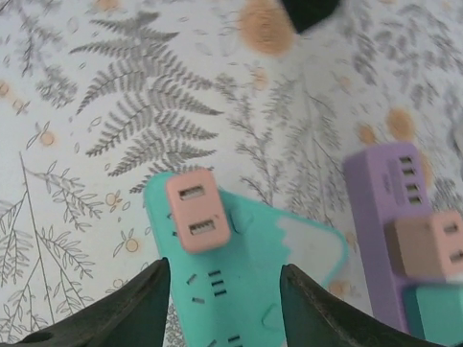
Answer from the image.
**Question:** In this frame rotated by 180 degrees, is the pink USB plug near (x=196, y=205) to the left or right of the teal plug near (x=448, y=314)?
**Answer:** Right

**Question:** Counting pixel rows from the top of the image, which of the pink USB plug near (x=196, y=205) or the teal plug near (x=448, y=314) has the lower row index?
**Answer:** The pink USB plug

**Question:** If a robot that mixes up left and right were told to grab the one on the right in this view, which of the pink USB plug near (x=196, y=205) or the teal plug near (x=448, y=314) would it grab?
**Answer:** The pink USB plug

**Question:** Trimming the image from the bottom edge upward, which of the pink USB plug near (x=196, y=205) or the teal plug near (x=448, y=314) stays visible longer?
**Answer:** The pink USB plug

